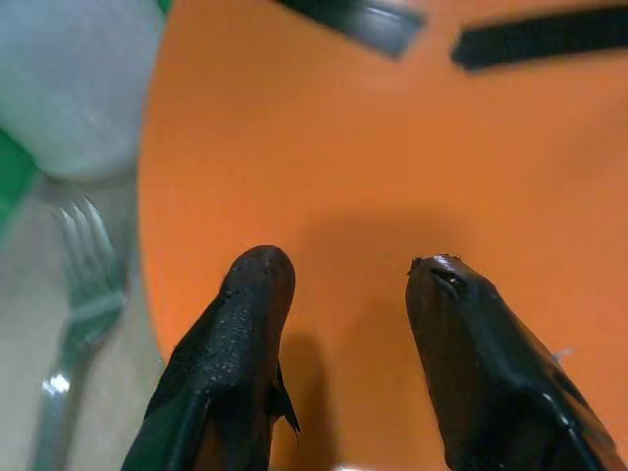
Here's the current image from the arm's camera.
Q1. Is pixel (118, 397) located more distant from the camera compared to pixel (91, 35)? Return a boolean.
A1. False

Q2. Tell me the distance from the viewpoint to pixel (62, 417). Give it in cm. Reply in plain English.
A2. Approximately 15.1cm.

Q3. Would pixel (21, 261) be more than 40cm from the camera in this shot? Return a boolean.
A3. False

